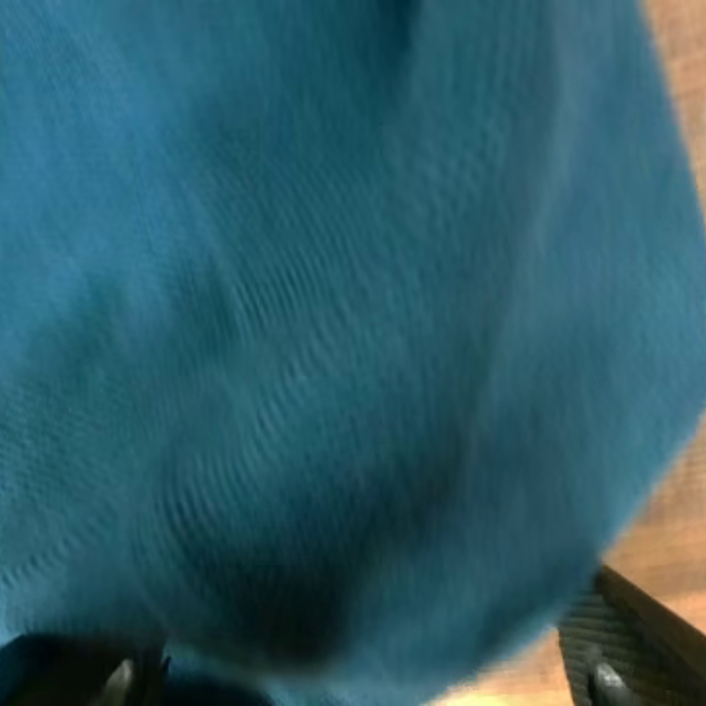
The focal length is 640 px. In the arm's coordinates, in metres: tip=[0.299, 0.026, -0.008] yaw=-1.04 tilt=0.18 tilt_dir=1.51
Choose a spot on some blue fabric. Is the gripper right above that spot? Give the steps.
Blue fabric: at (240, 334)
Going straight down, the gripper lands at: (375, 584)
Gap right in the image ≈ -0.019 m
Gap up in the image ≈ 0.038 m
Image right, in the arm's axes = (cos(yaw), sin(yaw)) = (cos(-1.04), sin(-1.04)) = (0.506, -0.862)
Image up, in the arm's axes = (-sin(yaw), cos(yaw)) = (0.862, 0.506)
Move = gap right × image right + gap up × image up = -0.019 × (0.506, -0.862) + 0.038 × (0.862, 0.506) = (0.023, 0.036) m
Target = tip + move = (0.299, 0.026) + (0.023, 0.036) = (0.322, 0.062) m
Distance to move = √(0.023² + 0.036²) = 0.043 m
Lined up (within 0.02 m)? 0.043 ≥ 0.02, so no
